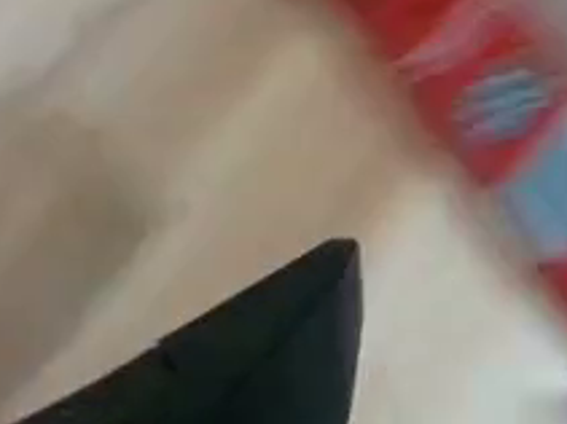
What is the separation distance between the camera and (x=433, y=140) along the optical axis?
0.22 meters

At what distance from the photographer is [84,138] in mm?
163

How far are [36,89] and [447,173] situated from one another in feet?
0.35

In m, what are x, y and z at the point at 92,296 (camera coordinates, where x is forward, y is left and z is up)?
(0.160, 0.031, -0.014)

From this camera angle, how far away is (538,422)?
0.758ft

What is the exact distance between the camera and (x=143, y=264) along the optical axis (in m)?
0.17

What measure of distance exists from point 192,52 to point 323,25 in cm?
3.9

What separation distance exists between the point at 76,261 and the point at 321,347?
0.253 feet

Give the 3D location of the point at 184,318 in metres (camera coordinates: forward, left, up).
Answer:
(0.170, 0.017, -0.019)

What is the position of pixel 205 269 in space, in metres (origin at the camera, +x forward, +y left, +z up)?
(0.174, 0.014, -0.011)

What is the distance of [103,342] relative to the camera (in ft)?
0.52

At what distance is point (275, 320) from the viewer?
0.279 ft

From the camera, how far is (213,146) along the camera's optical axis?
0.592 feet

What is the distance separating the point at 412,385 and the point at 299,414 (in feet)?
0.40

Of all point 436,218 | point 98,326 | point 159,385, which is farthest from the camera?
point 436,218

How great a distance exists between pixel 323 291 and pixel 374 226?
0.11 metres

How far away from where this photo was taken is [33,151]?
6.20 inches

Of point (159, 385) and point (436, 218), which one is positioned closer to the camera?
point (159, 385)

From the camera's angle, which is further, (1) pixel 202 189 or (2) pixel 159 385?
(1) pixel 202 189

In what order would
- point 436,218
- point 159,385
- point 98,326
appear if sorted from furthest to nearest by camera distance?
point 436,218 → point 98,326 → point 159,385

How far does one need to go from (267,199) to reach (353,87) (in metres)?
0.04

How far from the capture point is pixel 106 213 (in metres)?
0.16
